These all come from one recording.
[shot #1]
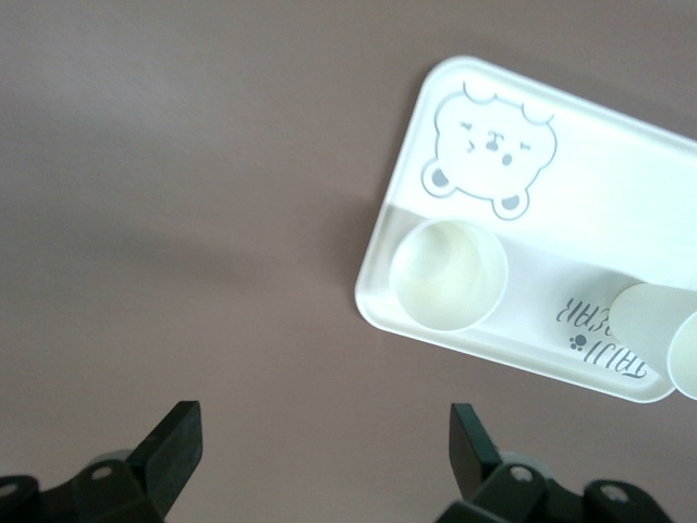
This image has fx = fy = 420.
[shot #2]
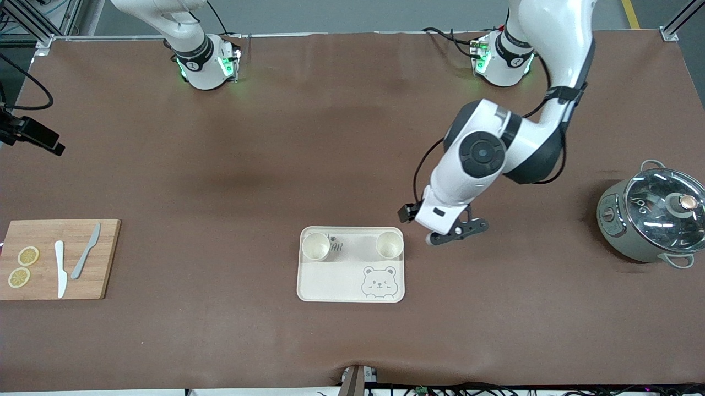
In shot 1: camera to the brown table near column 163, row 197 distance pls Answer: ~33.4 cm.
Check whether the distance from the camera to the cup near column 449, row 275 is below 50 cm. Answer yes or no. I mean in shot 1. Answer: Yes.
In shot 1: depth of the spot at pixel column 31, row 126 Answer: ~31.9 cm.
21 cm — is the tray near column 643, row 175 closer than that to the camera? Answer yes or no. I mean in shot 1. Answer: No.
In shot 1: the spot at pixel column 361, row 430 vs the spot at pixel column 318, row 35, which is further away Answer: The spot at pixel column 361, row 430.
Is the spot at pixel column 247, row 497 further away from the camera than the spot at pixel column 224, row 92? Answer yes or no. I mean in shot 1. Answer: Yes.
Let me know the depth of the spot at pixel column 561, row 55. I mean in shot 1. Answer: ~32.6 cm.
